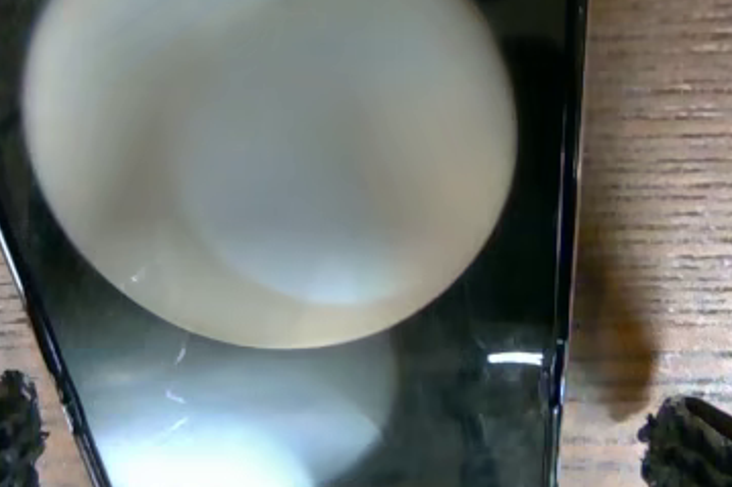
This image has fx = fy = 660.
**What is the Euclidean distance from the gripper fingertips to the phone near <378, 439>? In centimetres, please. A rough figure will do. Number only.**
1

